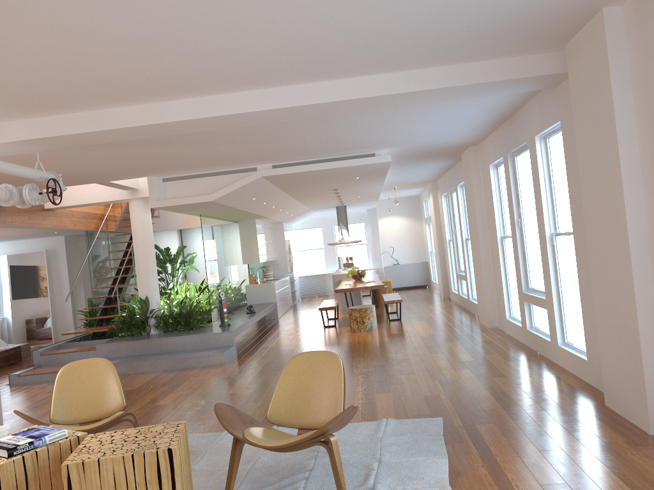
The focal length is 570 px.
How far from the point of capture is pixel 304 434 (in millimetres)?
3213

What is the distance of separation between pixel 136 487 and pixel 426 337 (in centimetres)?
585

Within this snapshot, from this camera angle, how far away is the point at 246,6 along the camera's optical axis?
3094mm

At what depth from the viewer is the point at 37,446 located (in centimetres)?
308

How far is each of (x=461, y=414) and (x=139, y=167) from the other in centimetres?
491

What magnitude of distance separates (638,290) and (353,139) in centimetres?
390

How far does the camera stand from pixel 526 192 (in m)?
6.48

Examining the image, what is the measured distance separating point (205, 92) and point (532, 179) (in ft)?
12.0

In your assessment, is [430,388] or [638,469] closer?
[638,469]

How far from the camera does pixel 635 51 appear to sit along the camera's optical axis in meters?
3.59

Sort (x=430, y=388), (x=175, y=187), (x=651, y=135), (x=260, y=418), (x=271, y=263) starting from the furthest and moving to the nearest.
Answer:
(x=271, y=263)
(x=175, y=187)
(x=430, y=388)
(x=260, y=418)
(x=651, y=135)

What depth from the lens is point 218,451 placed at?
422 centimetres

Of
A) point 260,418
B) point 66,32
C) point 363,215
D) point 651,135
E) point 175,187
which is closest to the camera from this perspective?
point 66,32

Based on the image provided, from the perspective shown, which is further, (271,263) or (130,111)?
(271,263)

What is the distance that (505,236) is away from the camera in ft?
24.8

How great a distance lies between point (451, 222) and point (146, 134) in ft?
25.2

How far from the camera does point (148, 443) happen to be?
296 centimetres

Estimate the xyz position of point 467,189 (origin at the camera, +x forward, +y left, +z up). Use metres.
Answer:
(8.84, -2.20, 0.87)

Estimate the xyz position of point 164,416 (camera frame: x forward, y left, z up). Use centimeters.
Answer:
(543, 156, -165)

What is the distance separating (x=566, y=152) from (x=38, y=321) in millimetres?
11550

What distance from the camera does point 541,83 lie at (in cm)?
480

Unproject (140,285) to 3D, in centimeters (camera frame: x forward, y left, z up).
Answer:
(913, 301, -65)

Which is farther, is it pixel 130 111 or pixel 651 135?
pixel 130 111
